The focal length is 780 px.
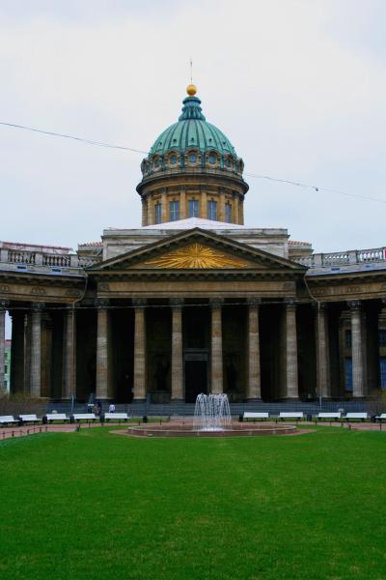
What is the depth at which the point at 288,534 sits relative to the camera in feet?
43.8

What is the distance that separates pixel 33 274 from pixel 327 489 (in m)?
47.7

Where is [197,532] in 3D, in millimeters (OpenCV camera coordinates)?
(75, 4197, 13555)

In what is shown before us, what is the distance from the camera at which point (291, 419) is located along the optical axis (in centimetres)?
5219

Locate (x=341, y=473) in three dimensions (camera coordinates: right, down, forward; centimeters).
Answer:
(394, 486, 2075)

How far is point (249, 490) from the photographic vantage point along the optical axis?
1788cm

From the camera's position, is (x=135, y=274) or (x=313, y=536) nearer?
(x=313, y=536)

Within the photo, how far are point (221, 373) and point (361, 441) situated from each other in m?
31.7

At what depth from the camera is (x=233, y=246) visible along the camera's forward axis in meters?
62.4

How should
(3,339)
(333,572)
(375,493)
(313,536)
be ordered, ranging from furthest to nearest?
(3,339)
(375,493)
(313,536)
(333,572)

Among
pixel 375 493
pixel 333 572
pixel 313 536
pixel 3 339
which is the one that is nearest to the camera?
pixel 333 572

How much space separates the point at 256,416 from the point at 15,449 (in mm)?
25312

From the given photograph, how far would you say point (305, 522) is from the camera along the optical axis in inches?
561

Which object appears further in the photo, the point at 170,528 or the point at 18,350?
the point at 18,350

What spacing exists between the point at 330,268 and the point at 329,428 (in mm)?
26995

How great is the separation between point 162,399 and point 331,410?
16281 millimetres

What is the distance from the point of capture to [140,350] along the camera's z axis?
206 feet

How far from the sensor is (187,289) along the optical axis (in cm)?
6353

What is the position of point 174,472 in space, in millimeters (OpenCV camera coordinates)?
(-509, 4919, 21109)

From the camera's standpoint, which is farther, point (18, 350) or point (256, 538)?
point (18, 350)

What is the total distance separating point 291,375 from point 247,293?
751 cm

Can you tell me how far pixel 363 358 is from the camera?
63125 mm

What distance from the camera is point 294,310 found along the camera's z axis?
63719 mm
